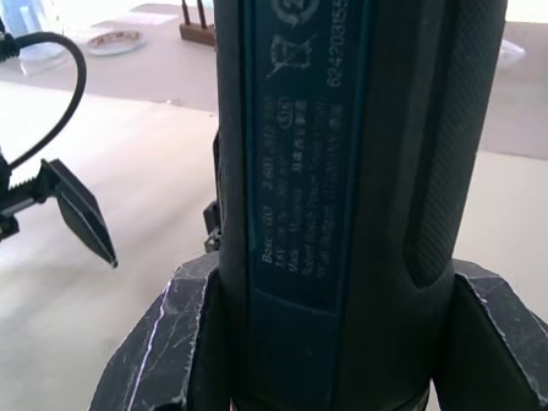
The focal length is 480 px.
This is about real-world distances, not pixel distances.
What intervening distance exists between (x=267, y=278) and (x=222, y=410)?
0.023m

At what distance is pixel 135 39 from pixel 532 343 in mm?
770

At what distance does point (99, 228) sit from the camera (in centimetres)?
24.3

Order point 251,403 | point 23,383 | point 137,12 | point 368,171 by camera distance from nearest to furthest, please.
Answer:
point 368,171, point 251,403, point 23,383, point 137,12

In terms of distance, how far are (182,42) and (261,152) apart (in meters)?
0.710

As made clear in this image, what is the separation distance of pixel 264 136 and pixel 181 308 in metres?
0.029

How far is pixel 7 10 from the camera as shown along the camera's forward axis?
2.205ft

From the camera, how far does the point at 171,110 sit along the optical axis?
1.650 feet

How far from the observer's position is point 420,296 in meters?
0.067

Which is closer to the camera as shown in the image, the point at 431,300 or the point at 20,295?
the point at 431,300

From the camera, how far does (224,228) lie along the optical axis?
7.1 cm

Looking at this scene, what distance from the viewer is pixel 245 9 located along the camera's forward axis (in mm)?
58

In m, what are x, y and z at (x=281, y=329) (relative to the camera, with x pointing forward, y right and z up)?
(0.070, 0.001, -0.018)

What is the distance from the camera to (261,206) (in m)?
0.063

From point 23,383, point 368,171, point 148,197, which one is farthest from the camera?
point 148,197

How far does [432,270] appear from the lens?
6.6 cm

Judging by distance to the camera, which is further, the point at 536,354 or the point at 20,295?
the point at 20,295

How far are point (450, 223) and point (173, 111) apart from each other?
465mm

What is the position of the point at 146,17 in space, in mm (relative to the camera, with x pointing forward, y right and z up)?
(849, -223, 328)

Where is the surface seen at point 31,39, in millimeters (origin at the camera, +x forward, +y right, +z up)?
(248, -123, 84)

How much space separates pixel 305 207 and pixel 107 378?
3.4cm

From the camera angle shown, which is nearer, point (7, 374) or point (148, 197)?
point (7, 374)

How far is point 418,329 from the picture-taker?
70mm
